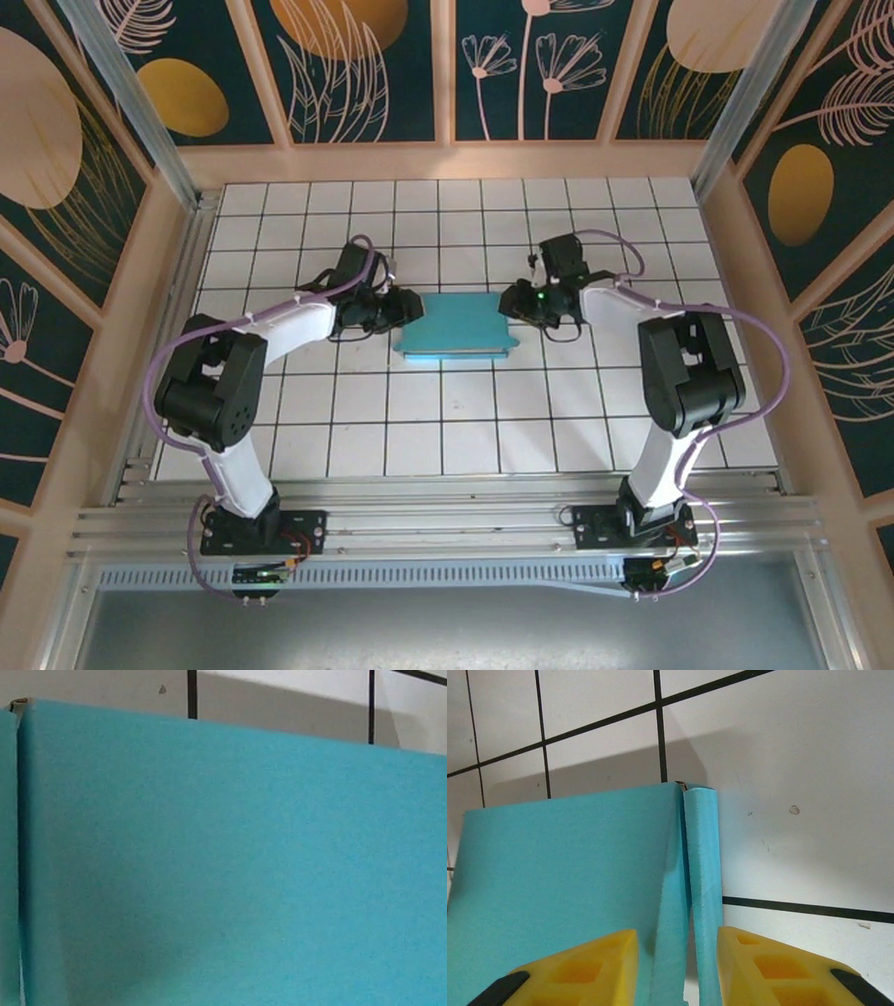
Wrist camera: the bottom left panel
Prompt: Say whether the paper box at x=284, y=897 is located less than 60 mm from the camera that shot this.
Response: no

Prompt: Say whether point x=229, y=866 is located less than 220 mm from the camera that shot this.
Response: yes

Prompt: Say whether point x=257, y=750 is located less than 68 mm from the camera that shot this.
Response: no

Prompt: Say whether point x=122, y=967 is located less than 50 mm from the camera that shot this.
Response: no

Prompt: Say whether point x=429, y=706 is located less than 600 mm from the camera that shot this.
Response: yes

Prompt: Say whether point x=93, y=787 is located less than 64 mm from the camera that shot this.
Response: no

